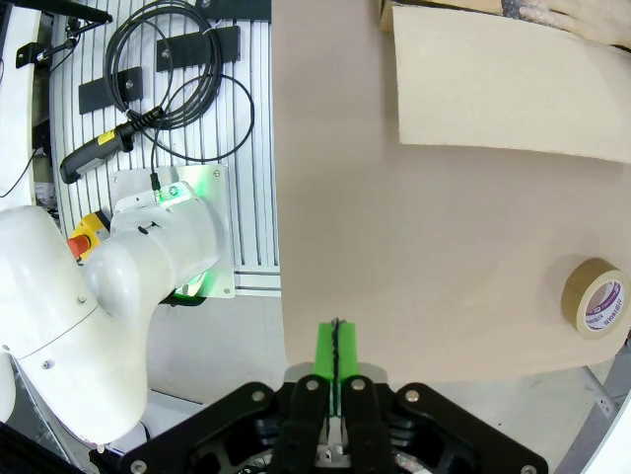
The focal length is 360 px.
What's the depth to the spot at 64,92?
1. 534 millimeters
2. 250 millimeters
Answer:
1.
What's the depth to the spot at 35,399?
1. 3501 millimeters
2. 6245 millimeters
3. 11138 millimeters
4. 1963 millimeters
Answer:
4.
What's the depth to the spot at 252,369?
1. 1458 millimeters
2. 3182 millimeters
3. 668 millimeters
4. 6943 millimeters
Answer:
1.
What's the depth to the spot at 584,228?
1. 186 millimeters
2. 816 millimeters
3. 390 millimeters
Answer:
3.
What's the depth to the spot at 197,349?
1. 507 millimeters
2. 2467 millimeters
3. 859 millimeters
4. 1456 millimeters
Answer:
4.
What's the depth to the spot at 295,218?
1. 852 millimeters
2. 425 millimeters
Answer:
2.
